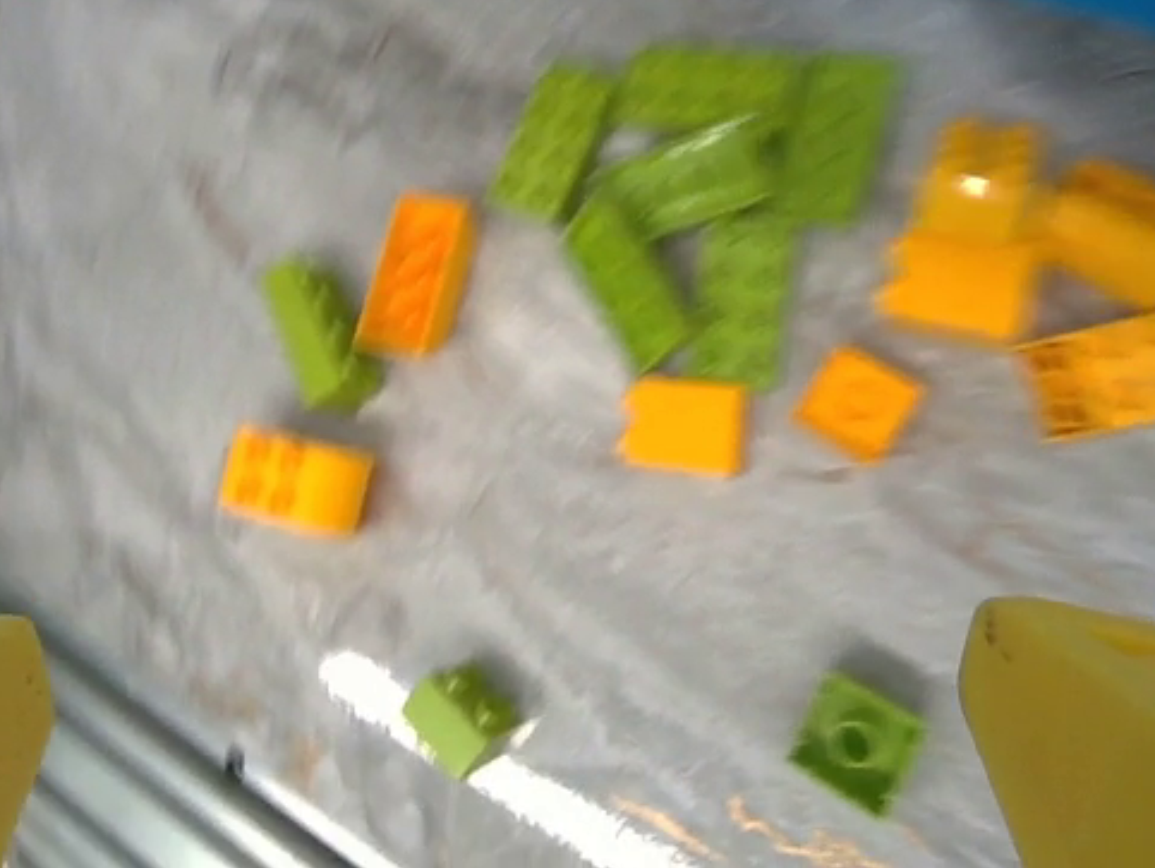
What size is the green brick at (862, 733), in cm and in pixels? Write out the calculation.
True size ≈ 3.2 cm
Opposite edges: (834, 790), (881, 696)
Apparent size = √((881 − 834)² + (790 − 696)²) = 105 px
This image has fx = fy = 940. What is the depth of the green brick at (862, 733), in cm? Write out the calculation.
Depth = focal length × true size / apparent size = 940 × 3.2 / 105 = 28.6 cm
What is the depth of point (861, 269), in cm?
33.6
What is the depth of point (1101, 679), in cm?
7.4
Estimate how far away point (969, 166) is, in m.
0.289
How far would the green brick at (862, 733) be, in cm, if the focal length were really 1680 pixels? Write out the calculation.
Depth = focal length × true size / apparent size = 1680 × 3.2 / 105 = 51.2 cm
